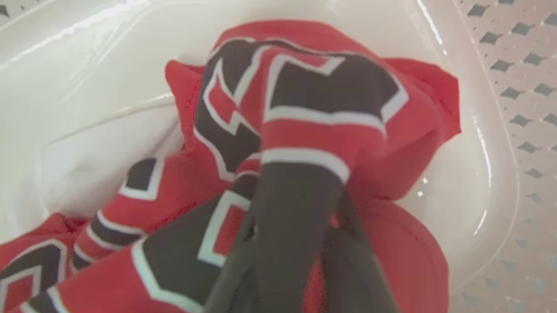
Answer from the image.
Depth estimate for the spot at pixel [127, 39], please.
Roughly 19.0 cm.
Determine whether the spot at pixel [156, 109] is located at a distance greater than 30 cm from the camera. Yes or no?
No
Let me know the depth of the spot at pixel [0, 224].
Around 20.3 cm.
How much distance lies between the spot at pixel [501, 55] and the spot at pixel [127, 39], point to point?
They're about 16.0 cm apart.
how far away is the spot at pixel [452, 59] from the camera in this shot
19.6 cm from the camera.
